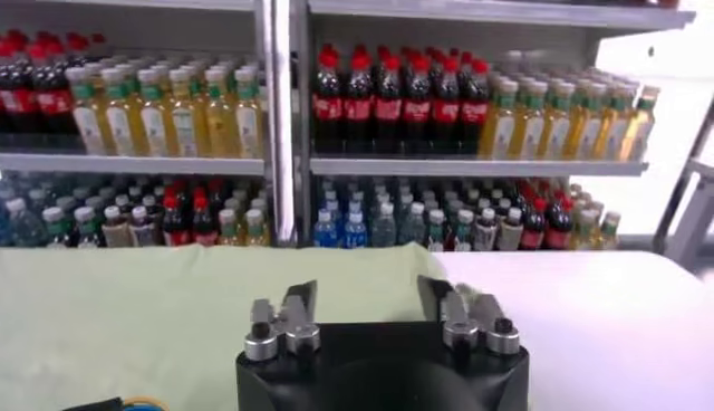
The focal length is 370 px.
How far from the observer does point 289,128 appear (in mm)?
744

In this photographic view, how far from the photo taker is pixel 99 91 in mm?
841

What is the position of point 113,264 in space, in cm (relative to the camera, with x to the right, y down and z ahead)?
(-24.9, 5.4, 36.9)

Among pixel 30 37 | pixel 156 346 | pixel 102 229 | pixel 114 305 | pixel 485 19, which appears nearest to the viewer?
pixel 156 346

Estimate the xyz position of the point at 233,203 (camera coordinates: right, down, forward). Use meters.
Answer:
(-0.346, -0.017, 1.001)

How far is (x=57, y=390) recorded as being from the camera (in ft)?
0.801

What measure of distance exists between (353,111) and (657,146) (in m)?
1.429

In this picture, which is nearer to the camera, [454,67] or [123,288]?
[123,288]

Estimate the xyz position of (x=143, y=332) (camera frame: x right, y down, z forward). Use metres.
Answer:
(-0.174, 0.097, 0.292)

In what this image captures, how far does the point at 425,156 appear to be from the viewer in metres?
0.916

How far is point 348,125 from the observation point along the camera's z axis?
0.883m

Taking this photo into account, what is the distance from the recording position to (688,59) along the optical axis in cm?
139.4

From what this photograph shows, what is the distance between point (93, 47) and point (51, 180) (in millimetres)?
395

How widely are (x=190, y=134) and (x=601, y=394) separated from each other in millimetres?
880

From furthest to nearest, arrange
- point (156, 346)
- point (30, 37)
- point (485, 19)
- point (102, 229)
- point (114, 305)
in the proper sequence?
point (30, 37)
point (102, 229)
point (485, 19)
point (114, 305)
point (156, 346)

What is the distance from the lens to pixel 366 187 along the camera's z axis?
112.1 cm

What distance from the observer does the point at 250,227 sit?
0.958 metres

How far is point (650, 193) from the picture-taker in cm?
161.9

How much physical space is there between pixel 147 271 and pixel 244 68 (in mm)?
625

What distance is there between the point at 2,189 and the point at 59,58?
0.447 metres

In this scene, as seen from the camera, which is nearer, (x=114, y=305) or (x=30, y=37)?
(x=114, y=305)

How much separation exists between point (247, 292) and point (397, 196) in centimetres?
76.2

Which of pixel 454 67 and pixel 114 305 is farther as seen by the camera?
pixel 454 67
